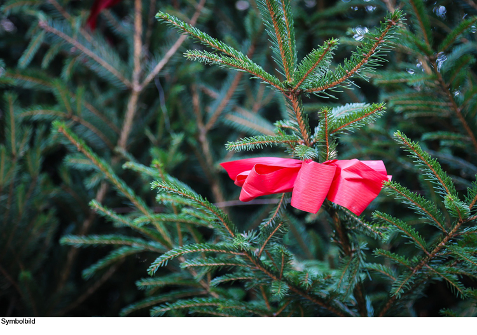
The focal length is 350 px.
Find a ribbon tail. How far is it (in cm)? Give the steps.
Position in the image: (356, 184)
Endpoints: (332, 202), (383, 164)
Apparent span = sqrt((383 - 332)^2 + (202 - 164)^2) = 64 px
Real span ≈ 7.2 cm
Distance = focal length * real span / apparent span = 350 * 7.2 / 64 = 39.4 cm
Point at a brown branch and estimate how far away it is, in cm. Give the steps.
Position in the image: (422, 265)
Endpoints: (378, 316), (462, 221)
Apparent span = sqrt((462 - 378)^2 + (316 - 221)^2) = 127 px
Real span ≈ 16.0 cm
Distance = focal length * real span / apparent span = 350 * 16.0 / 127 = 44.1 cm
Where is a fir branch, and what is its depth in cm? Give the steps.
Position in the image: (109, 174)
Endpoints: (56, 121), (171, 244)
Apparent span = sqrt((171 - 56)^2 + (244 - 121)^2) = 168 px
Real span ≈ 27.8 cm
Distance = focal length * real span / apparent span = 350 * 27.8 / 168 = 57.9 cm
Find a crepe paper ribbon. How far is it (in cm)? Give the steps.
Position in the image: (310, 181)
Endpoints: (229, 175), (389, 179)
Apparent span = sqrt((389 - 229)^2 + (179 - 175)^2) = 160 px
Real span ≈ 18.7 cm
Distance = focal length * real span / apparent span = 350 * 18.7 / 160 = 40.9 cm
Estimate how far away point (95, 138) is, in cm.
83.8
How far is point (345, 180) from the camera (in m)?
0.410
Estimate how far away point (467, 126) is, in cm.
64.7
